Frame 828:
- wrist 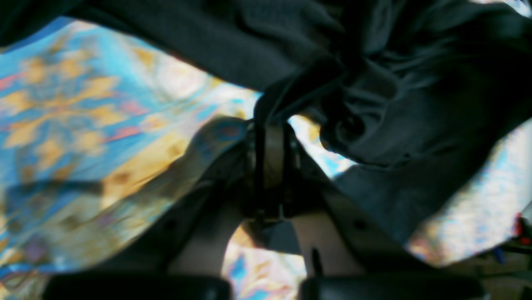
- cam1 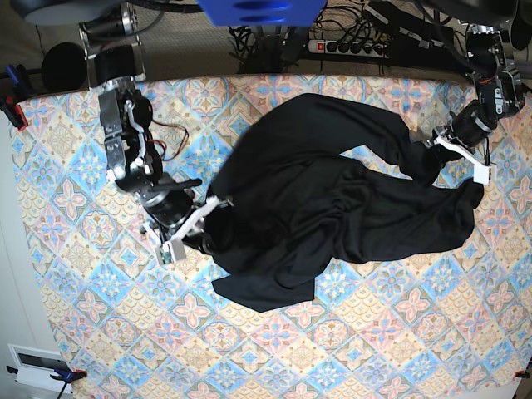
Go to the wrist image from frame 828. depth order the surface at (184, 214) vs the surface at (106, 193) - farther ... the surface at (106, 193)
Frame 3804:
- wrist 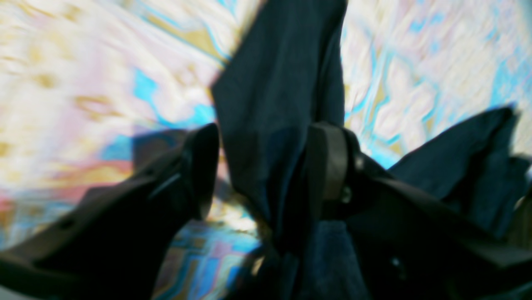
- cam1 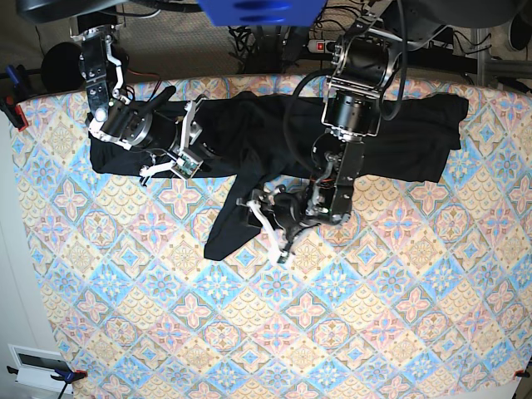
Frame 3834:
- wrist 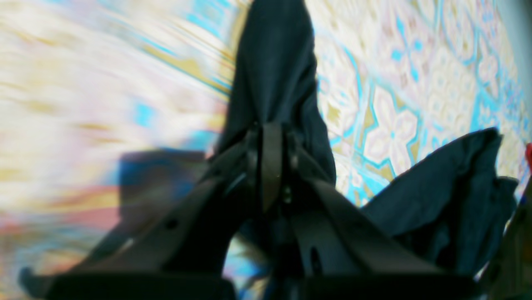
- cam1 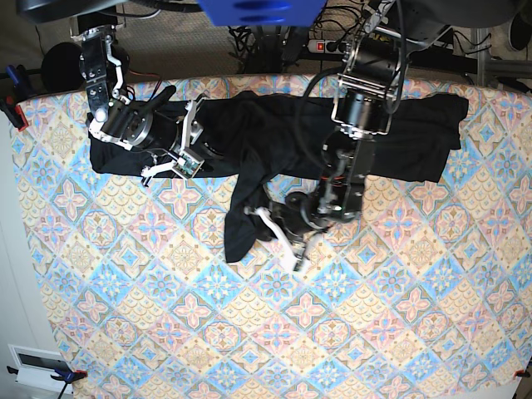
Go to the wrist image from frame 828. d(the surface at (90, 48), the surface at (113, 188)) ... 86 mm
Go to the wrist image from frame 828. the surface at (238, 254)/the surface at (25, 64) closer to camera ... the surface at (25, 64)
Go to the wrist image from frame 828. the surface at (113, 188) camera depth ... 139 mm
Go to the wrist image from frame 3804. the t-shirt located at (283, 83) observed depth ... 151 mm
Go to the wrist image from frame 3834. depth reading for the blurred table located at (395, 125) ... 251 mm
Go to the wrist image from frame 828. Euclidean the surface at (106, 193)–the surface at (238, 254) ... 102 mm
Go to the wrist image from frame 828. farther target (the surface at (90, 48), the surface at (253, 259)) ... the surface at (253, 259)
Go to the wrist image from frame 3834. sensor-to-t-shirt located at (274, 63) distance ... 152 mm
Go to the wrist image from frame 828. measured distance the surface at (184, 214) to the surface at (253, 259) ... 138 mm
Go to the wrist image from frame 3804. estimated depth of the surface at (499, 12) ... 303 mm
